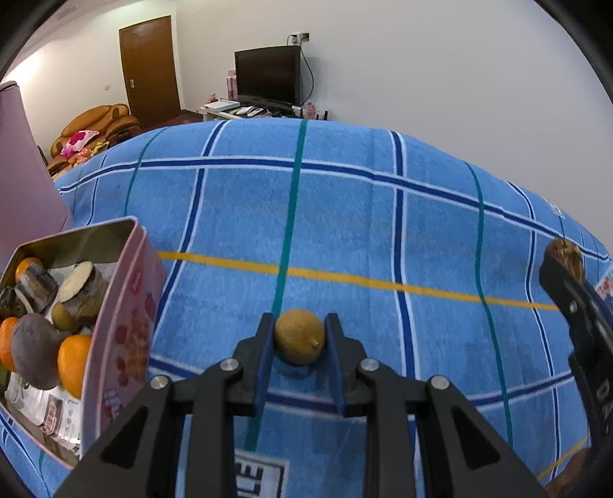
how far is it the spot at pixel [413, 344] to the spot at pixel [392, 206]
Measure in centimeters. 9.9
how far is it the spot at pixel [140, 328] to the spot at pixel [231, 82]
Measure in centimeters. 238.9
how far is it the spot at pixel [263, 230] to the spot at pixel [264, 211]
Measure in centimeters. 1.5
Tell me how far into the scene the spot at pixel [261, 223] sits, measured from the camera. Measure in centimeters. 16.7
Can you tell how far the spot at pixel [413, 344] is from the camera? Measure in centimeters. 12.2
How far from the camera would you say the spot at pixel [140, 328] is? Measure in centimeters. 10.8
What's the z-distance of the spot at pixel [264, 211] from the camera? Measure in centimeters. 16.7
